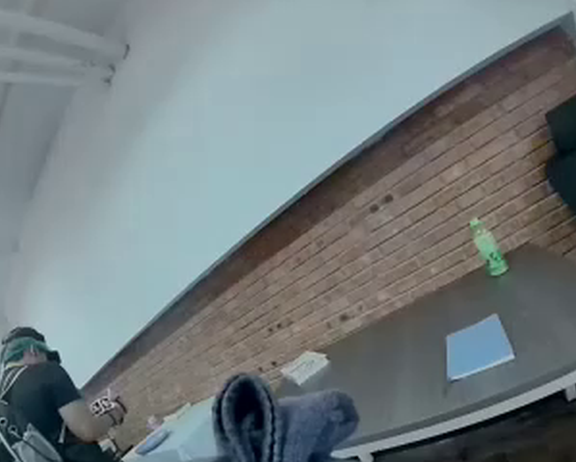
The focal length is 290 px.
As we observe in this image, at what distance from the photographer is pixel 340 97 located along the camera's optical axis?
1.126 meters

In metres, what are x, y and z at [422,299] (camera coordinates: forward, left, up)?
(1.133, -0.571, -0.265)

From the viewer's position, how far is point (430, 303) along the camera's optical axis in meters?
1.040

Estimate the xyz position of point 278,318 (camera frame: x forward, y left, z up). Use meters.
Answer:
(1.406, 0.047, -0.440)

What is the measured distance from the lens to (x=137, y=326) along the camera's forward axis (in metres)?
1.593

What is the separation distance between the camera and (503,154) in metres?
1.035

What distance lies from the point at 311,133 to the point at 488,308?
881mm

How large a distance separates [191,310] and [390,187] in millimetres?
1248

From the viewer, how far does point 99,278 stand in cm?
168.9

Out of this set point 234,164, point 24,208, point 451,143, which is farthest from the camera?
point 24,208

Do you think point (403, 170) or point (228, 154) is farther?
point (228, 154)

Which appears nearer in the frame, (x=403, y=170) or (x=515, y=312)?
(x=515, y=312)

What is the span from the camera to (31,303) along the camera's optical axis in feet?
7.008

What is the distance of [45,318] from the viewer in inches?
81.13

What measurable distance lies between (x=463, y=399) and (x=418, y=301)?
2.457 feet

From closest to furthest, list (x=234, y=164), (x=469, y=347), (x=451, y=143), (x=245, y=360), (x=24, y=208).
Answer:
(x=469, y=347) → (x=451, y=143) → (x=234, y=164) → (x=245, y=360) → (x=24, y=208)

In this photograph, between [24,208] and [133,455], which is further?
[24,208]

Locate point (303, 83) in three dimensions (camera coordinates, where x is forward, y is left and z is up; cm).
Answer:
(117.2, -6.5, 59.9)

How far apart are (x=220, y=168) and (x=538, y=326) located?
1.266 metres

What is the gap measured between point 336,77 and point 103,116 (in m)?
1.347

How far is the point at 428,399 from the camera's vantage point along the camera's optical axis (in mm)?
497

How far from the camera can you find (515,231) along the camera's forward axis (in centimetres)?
102.1

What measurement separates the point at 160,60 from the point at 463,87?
140.0 cm
